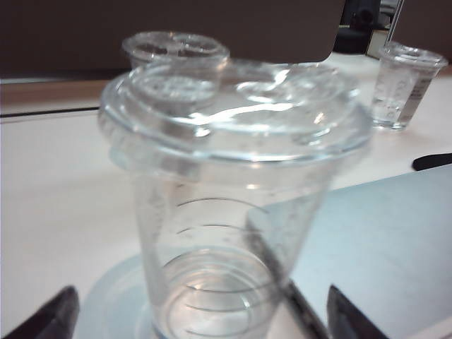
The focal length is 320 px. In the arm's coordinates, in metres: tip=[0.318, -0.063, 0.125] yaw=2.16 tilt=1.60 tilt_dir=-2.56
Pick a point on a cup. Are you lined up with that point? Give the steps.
Cup: pixel (226, 212)
Where the gripper would land, going straight down: below the picture
Error right in the picture ≈ 0.007 m
Error up in the picture ≈ 0.177 m
Picture right, in the arm's axes = (cos(yaw), sin(yaw)) = (cos(2.16), sin(2.16)) = (-0.556, 0.831)
Picture up, in the arm's axes = (-sin(yaw), cos(yaw)) = (-0.831, -0.556)
Move = error right × picture right + error up × picture up = 0.007 × (-0.556, 0.831) + 0.177 × (-0.831, -0.556) = (-0.151, -0.093) m
Goal = tip + move = (0.318, -0.063) + (-0.151, -0.093) = (0.167, -0.156) m
Length of the move = √((-0.151)² + (-0.093)²) = 0.177 m
Lined up (within 0.02 m)? 0.177 ≥ 0.02, so no
